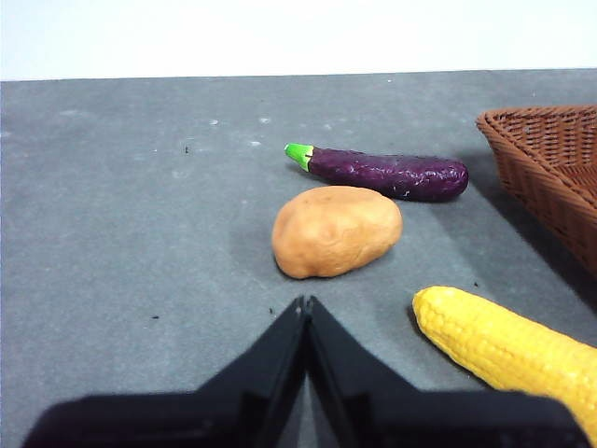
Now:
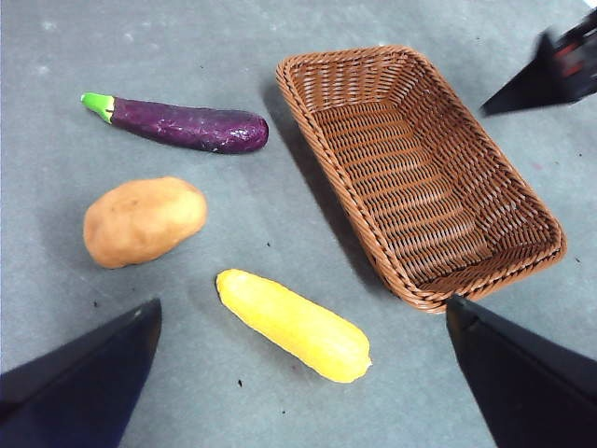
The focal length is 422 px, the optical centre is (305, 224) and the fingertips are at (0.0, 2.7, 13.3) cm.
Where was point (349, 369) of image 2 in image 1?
out of view
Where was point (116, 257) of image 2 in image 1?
[302, 252]
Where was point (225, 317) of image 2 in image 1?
[423, 352]
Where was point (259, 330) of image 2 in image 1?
[475, 368]
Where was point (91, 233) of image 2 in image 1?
[281, 228]
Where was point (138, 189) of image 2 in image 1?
[333, 189]
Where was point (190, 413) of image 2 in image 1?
out of view
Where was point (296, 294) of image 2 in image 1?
[531, 321]
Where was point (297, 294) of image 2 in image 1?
[532, 321]
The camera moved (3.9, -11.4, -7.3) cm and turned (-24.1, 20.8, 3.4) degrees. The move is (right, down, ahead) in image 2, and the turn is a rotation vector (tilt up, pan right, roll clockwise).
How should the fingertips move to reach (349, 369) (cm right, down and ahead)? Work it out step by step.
Match in image 1: out of view, so can't triangulate
Depth ≈ 30.6 cm
Right of the camera = (x - centre x) × depth / focal length = (349 - 305) × 30.6 / 422 = 3.2 cm
Down from the camera = (y - centre y) × depth / focal length = (369 - 224) × 30.6 / 422 = 10.5 cm
Offset = (right, down, depth) - fingertips = (3.2, 10.5, 30.6) - (0.0, 2.7, 13.3) = (3.2, 7.8, 17.3) cm
Between the fingers? no
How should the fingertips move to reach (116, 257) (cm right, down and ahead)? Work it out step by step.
Match in image 1: (302, 252)
Lens distortion: small
Corrected for the turn = (302, 252) rotated by (24.1, -20.8, -3.4) degrees = (129, 66)
Shift in y = 66 - 257 = -191 px
Pixels from centre = 66 - 224 = -158 px
Depth = (focal length × move down - pixels from centre × move ahead) / shift = (422 × (-11.4) - (-158) × (-7.3)) / (-191) = (-4810.8 - 1153.4) / (-191) = -5964.2 / (-191) = 31.2 cm
Right of the camera = (x - centre x) × depth / focal length = (116 - 305) × 31.2 / 422 = -14.0 cm
Down from the camera = (y - centre y) × depth / focal length = (257 - 224) × 31.2 / 422 = 2.4 cm
Offset = (right, down, depth) - fingertips = (-14.0, 2.4, 31.2) - (0.0, 2.7, 13.3) = (-14.0, -0.3, 17.9) cm
Between the fingers? no
